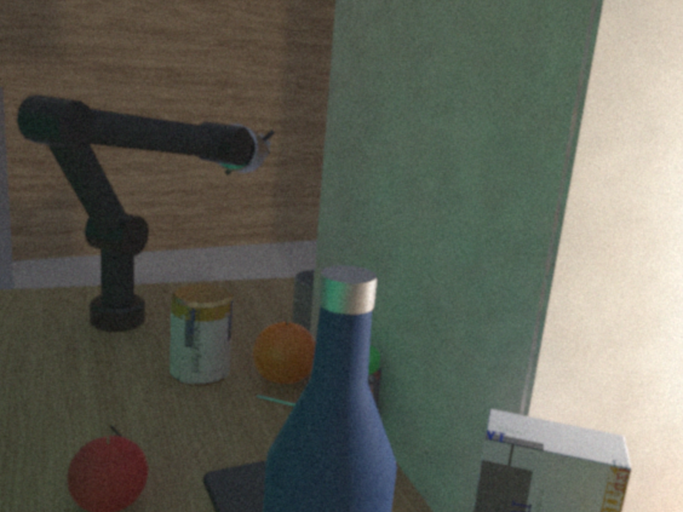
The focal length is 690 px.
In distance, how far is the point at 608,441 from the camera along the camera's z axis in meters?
0.456

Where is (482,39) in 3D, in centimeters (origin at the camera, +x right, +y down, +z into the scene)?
(11.5, -17.7, 55.6)

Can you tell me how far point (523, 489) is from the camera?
450mm

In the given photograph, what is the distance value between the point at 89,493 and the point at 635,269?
48.2cm

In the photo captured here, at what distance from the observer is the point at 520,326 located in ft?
1.703

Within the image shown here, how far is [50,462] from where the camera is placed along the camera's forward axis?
687 millimetres

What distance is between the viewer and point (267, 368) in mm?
848

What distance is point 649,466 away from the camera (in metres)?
0.588

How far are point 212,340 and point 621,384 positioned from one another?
480 mm

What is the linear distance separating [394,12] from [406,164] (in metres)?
0.160

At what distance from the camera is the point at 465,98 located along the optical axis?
0.582 metres

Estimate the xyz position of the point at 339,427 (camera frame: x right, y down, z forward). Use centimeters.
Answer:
(-0.1, 9.3, 37.2)

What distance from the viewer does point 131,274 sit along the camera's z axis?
0.990 metres

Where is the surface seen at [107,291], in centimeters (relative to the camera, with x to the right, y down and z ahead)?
(-32.9, 4.9, 98.1)

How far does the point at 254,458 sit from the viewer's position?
2.364 ft
